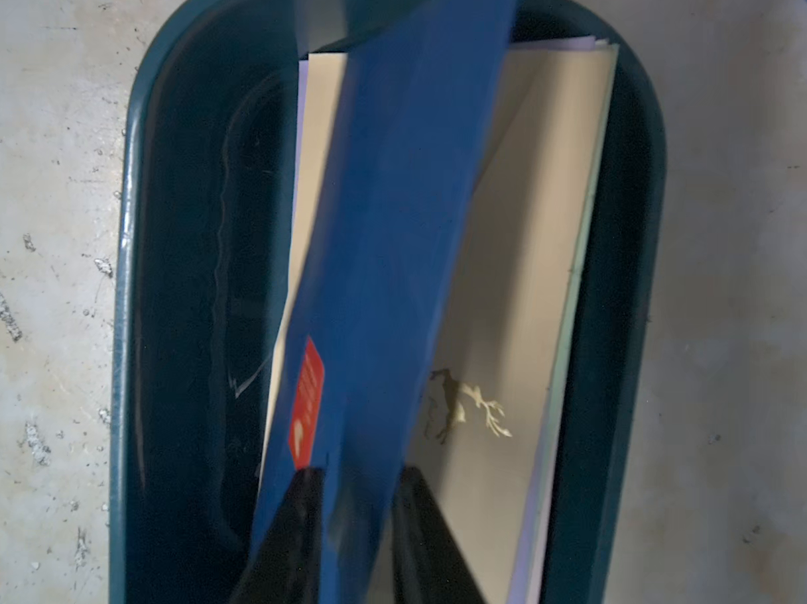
The storage box at (x=169, y=334) is located 0.094 m from the end effector's fingertips.
The red sticker at (x=308, y=402) is located 0.032 m from the end effector's fingertips.
